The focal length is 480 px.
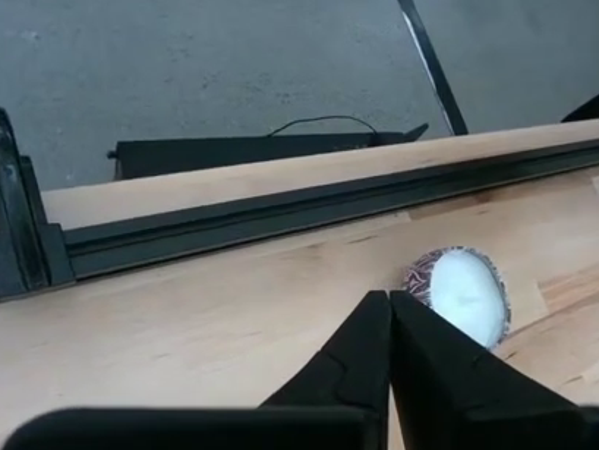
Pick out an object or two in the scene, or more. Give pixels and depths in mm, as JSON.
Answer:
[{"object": "black rail", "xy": [242, 216], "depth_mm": 245}, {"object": "lone candle", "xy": [463, 290], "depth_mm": 254}]

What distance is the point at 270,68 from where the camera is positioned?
139.9 cm

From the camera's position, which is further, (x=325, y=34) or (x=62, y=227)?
(x=325, y=34)

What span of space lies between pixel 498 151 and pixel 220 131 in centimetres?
100.7

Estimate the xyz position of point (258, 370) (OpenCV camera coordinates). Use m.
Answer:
(-0.019, 0.071, 0.233)

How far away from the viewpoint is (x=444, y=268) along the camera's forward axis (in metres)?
0.254

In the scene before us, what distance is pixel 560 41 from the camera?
2.032 meters

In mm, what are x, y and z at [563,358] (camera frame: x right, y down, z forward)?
(180, 91, 305)

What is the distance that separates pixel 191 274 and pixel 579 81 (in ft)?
7.427

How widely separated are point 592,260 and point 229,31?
1.273 m

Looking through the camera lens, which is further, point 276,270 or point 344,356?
point 276,270

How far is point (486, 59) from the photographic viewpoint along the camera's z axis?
70.36 inches

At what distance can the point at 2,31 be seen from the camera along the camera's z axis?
1.175 meters

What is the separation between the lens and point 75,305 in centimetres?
21.6

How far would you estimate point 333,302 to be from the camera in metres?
0.260

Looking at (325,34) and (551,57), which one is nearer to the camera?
(325,34)

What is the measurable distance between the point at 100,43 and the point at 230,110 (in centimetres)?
35.3

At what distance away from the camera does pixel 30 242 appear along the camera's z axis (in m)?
0.192
